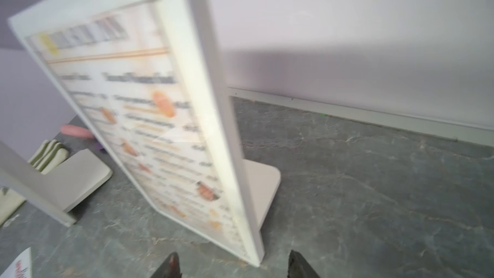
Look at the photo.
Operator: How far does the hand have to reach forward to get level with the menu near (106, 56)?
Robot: 4.6 centimeters
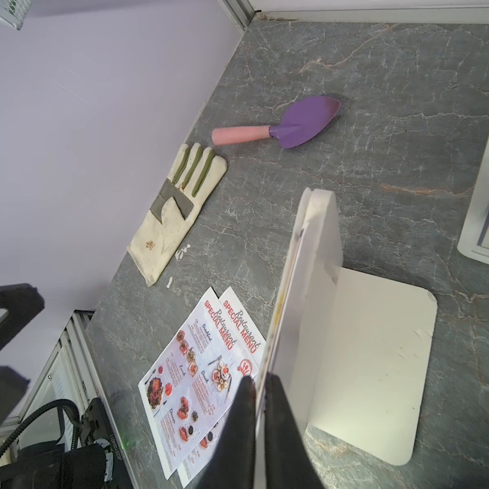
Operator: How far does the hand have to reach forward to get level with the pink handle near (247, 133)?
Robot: 39.2 centimeters
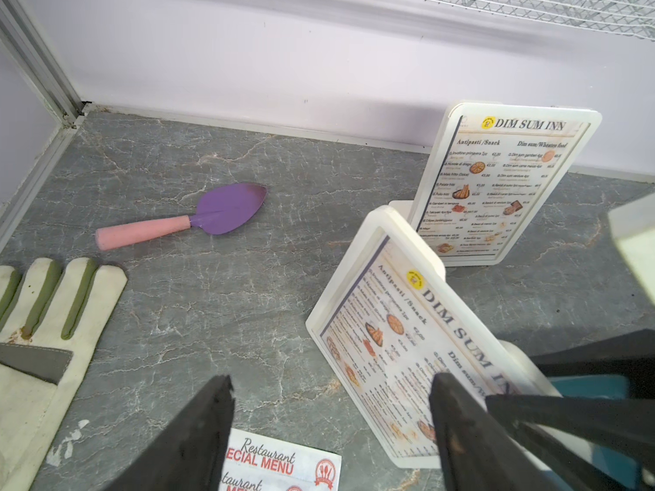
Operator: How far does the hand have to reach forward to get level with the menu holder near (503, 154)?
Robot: 25.2 centimeters
